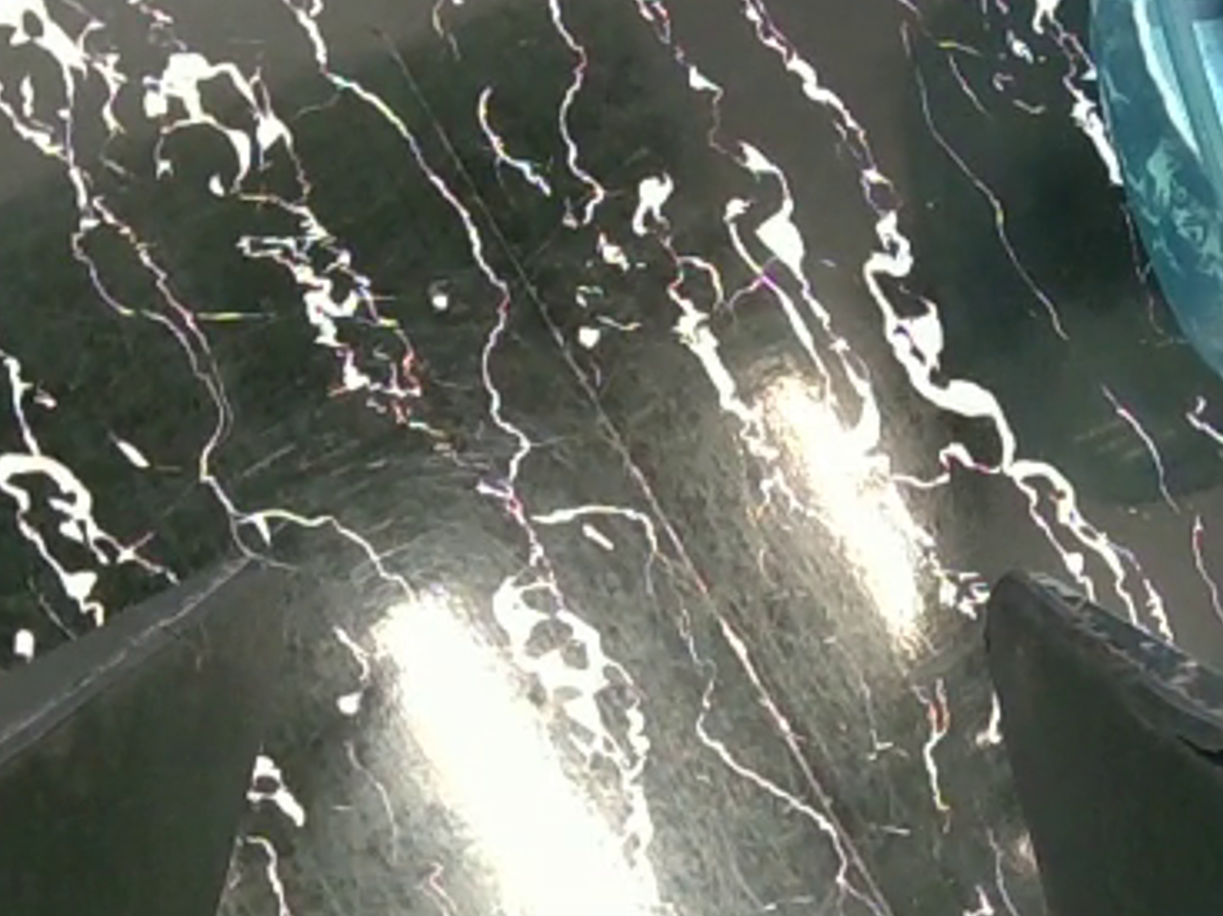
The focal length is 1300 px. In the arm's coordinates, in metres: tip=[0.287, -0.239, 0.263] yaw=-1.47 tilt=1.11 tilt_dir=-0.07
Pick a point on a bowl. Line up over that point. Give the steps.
Bowl: pixel (1144, 58)
Going straight down, the gripper lands at: (368, 676)
Error right in the image ≈ 0.254 m
Error up in the image ≈ 0.221 m
Image right, in the arm's axes = (cos(yaw), sin(yaw)) = (cos(-1.47), sin(-1.47)) = (0.101, -0.995)
Image up, in the arm's axes = (-sin(yaw), cos(yaw)) = (0.995, 0.101)
Move = error right * image right + error up * image up = 0.254 * (0.101, -0.995) + 0.221 * (0.995, 0.101) = (0.246, -0.230) m
New position = tip + move = (0.287, -0.239) + (0.246, -0.230) = (0.533, -0.469) m
Distance to move = sqrt(0.246^2 + (-0.230)^2) = 0.337 m
Lined up before the move (within 0.02 m)? 0.337 >= 0.02, so no
